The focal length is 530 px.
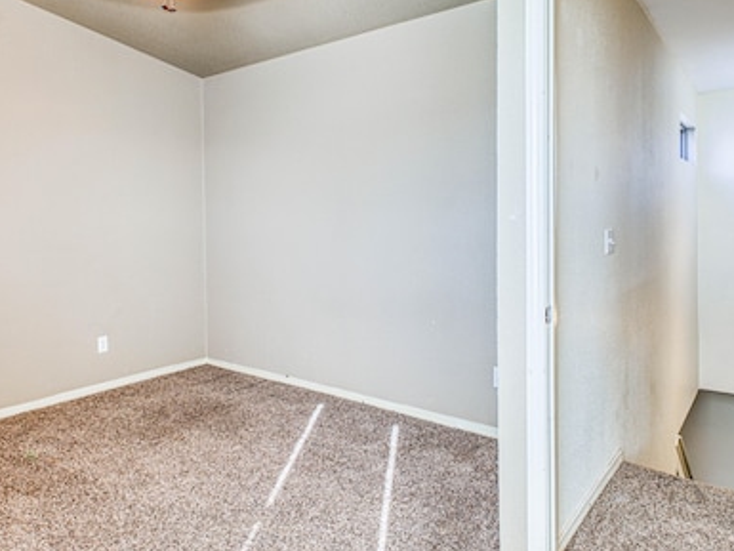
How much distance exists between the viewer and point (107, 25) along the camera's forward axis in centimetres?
334

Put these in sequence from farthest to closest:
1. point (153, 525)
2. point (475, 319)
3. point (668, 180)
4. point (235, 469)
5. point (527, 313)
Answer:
point (668, 180) → point (475, 319) → point (235, 469) → point (153, 525) → point (527, 313)

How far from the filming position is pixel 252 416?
10.8ft

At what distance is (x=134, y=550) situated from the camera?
1953mm

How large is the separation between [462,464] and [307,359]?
1.47 m

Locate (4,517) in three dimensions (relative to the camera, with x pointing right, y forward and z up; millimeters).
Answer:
(-1494, 2116, -989)

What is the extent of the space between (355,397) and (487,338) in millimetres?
1028

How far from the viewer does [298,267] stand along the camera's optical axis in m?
3.86

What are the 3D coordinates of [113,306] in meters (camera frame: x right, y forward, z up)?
(-1.86, 3.73, -0.22)

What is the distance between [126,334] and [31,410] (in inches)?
31.0

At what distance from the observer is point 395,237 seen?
3.40 meters

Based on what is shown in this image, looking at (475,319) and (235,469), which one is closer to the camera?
(235,469)

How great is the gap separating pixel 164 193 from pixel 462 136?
7.69ft

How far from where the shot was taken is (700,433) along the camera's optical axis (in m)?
5.36

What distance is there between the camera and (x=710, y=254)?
5.15 m

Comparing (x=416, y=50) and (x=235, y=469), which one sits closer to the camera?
(x=235, y=469)

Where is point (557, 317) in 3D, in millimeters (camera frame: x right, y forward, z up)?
(637, 1892, -134)

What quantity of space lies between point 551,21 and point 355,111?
1.94 meters

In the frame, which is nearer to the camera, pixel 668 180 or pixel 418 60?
pixel 418 60

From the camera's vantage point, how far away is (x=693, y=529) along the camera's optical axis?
88.0 inches

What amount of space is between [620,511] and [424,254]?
5.24 feet

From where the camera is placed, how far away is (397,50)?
3265 mm

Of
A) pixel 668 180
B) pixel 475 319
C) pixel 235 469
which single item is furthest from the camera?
pixel 668 180
